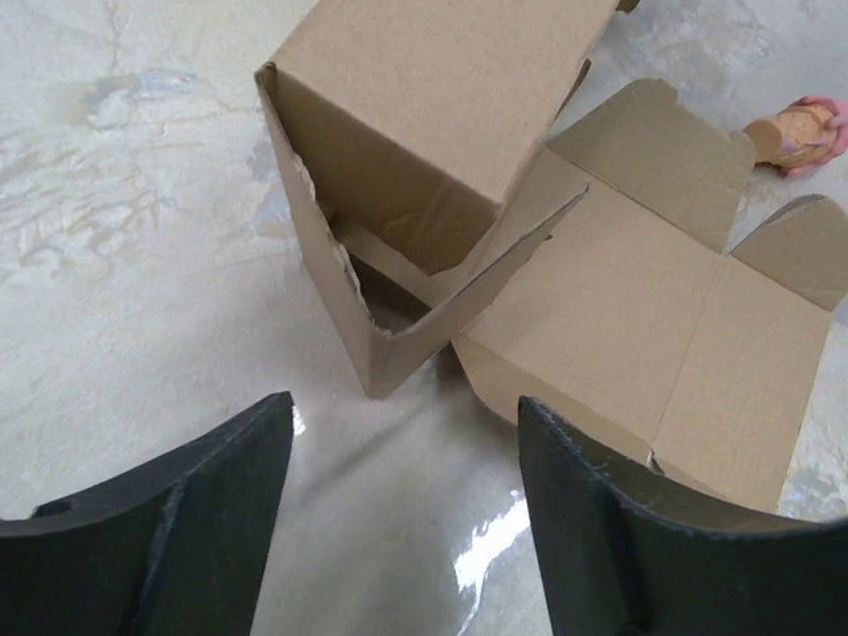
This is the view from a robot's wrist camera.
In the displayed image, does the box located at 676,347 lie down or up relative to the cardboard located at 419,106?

down

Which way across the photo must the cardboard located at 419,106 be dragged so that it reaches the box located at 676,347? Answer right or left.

right

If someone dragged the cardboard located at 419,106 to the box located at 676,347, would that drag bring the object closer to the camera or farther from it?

farther

